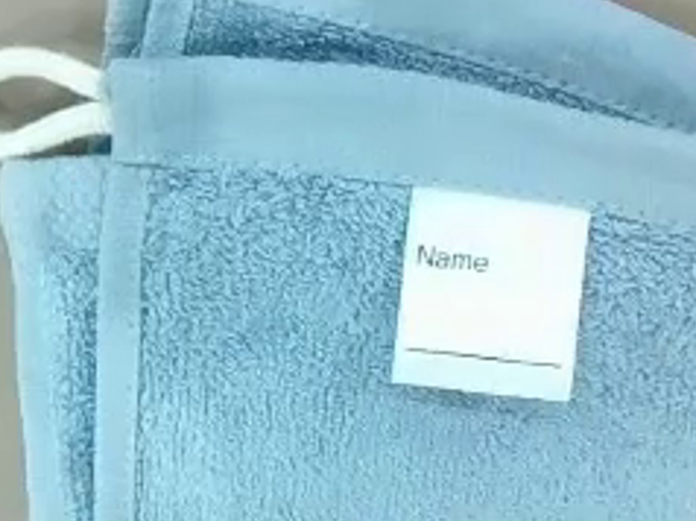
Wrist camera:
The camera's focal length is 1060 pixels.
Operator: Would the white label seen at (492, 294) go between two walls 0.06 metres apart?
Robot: yes
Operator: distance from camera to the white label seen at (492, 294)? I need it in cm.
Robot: approx. 18.1 centimetres
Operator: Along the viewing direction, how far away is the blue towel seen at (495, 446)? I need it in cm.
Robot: approx. 18.4 centimetres
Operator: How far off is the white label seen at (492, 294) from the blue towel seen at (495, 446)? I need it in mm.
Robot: approx. 28 millimetres
